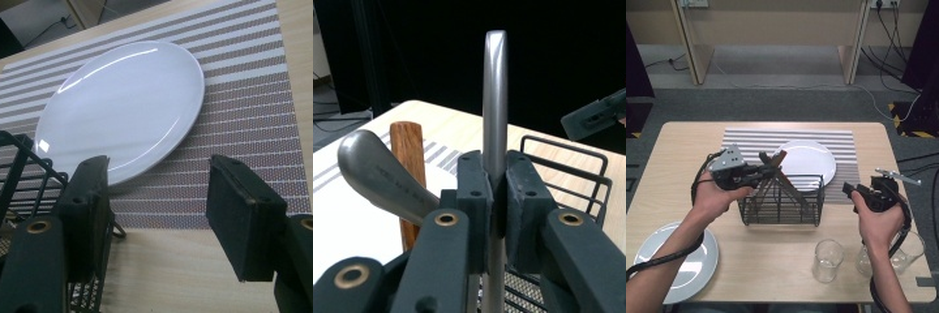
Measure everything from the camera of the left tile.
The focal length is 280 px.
From the lens, the white plate at (124, 103) is about 321 millimeters away.
The additional distance from the camera to point (34, 137), beyond point (197, 264), is 119 millimeters.
The distance between the lens and point (266, 39) is 305 millimeters.
Point (278, 269) lies at roughly 74 millimeters from the camera.
